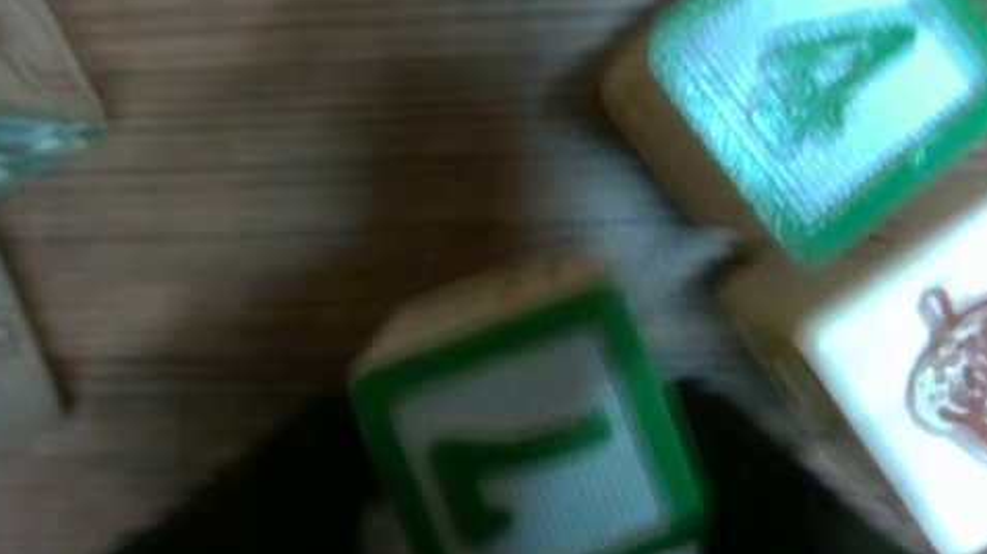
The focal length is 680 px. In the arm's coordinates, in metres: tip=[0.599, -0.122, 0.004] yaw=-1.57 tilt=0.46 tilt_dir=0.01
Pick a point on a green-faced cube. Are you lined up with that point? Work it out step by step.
Green-faced cube: at (520, 424)
Where the gripper would land: (500, 429)
Gap right in the picture ≈ 0.002 m
Gap up in the picture ≈ 0.011 m
Picture right, in the arm's axes = (cos(yaw), sin(yaw)) = (cos(-1.57), sin(-1.57)) = (0.001, -1.000)
Picture up, in the arm's axes = (-sin(yaw), cos(yaw)) = (1.000, 0.001)
Move = gap right · picture right + gap up · picture up = 0.002 · (0.001, -1.000) + 0.011 · (1.000, 0.001) = (0.011, -0.002) m
New position = tip + move = (0.599, -0.122) + (0.011, -0.002) = (0.610, -0.124) m
Distance to move = √(0.011² + (-0.002)²) = 0.011 m
Lined up (within 0.02 m)? 0.011 < 0.02, so yes
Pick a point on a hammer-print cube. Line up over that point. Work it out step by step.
Hammer-print cube: at (820, 77)
Where the gripper would land: (500, 429)
Gap right in the picture ≈ 0.031 m
Gap up in the picture ≈ 0.046 m
Picture right, in the arm's axes = (cos(yaw), sin(yaw)) = (cos(-1.57), sin(-1.57)) = (0.001, -1.000)
Picture up, in the arm's axes = (-sin(yaw), cos(yaw)) = (1.000, 0.001)
Move = gap right · picture right + gap up · picture up = 0.031 · (0.001, -1.000) + 0.046 · (1.000, 0.001) = (0.046, -0.031) m
New position = tip + move = (0.599, -0.122) + (0.046, -0.031) = (0.645, -0.153) m
Distance to move = √(0.046² + (-0.031)²) = 0.055 m
Lined up to begin with (within 0.02 m)? 0.055 ≥ 0.02, so no
